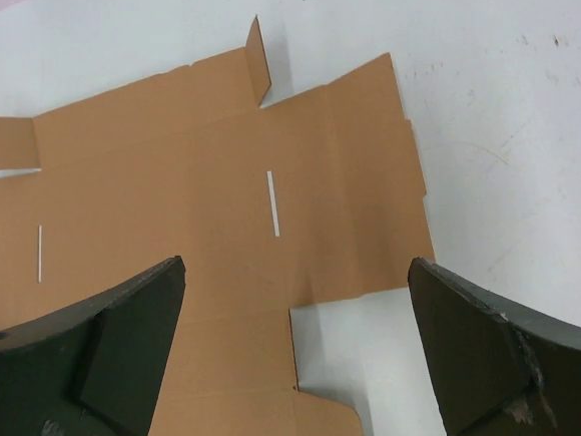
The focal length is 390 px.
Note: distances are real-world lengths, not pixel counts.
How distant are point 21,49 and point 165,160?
0.870ft

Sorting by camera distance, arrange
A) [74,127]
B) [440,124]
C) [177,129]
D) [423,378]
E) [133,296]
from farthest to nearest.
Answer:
[74,127] > [177,129] > [440,124] > [423,378] > [133,296]

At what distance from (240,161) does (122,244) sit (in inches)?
5.52

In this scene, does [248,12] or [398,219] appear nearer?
[398,219]

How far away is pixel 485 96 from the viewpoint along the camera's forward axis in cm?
30.5

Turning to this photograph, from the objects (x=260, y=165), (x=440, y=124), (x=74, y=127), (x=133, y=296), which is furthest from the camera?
(x=74, y=127)

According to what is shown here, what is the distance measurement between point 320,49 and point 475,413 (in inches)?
13.04

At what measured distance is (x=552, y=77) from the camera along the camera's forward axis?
29.2 centimetres

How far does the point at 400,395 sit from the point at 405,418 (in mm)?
16

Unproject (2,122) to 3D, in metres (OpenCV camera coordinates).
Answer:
(-0.306, -0.101, 0.420)

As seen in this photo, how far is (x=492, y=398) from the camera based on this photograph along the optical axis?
8.5 cm

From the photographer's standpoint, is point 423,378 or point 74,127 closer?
point 423,378

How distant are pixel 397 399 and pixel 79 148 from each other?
1.278 feet

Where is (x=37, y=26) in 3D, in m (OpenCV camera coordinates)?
(-0.302, -0.229, 0.472)

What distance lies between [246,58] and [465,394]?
340 mm

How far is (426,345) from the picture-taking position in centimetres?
13.0

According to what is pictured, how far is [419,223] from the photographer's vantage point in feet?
0.917

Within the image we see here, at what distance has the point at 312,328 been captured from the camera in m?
0.309

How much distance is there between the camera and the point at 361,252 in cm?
30.9

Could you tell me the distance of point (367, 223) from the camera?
311 mm

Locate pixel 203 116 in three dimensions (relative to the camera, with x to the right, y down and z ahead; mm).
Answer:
(-83, -97, 379)

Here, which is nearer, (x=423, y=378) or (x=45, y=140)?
(x=423, y=378)

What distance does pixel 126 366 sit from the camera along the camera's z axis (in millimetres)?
101
